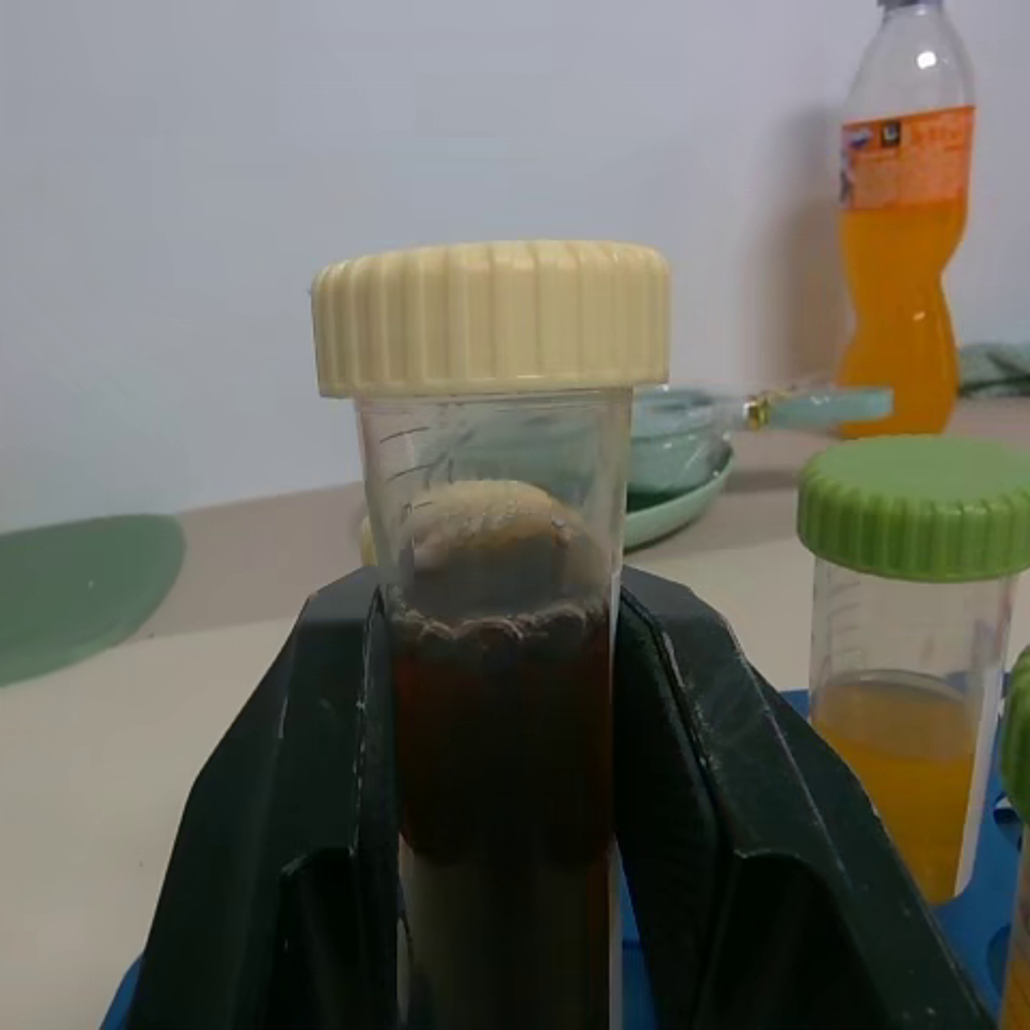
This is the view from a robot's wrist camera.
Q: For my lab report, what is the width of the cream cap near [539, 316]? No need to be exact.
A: 12 mm
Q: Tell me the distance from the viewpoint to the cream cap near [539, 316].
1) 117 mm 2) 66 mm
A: 2) 66 mm
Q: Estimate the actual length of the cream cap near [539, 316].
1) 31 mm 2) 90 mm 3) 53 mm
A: 1) 31 mm
